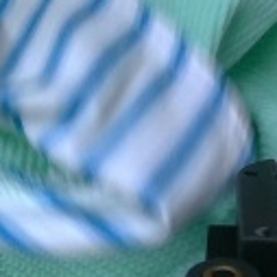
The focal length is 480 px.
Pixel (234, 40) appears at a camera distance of 0.129 m.
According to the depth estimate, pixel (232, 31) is 0.128 m from the camera.
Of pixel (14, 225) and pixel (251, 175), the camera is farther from pixel (14, 225).
